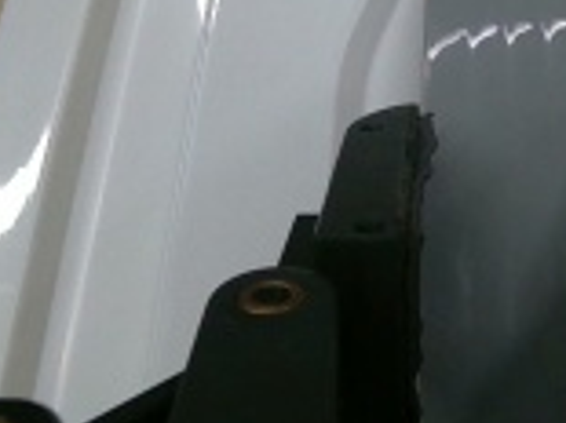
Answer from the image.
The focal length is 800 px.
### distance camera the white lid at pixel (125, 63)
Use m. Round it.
0.19

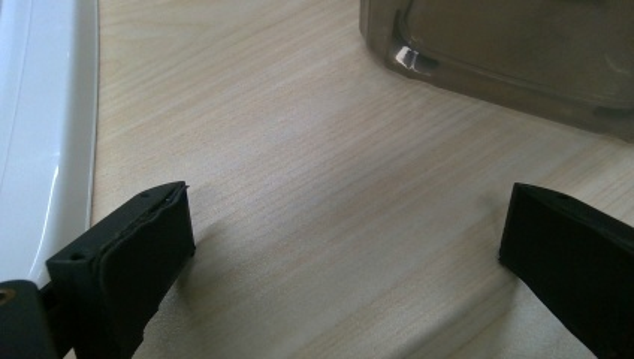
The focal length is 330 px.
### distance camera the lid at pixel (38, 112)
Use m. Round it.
0.12

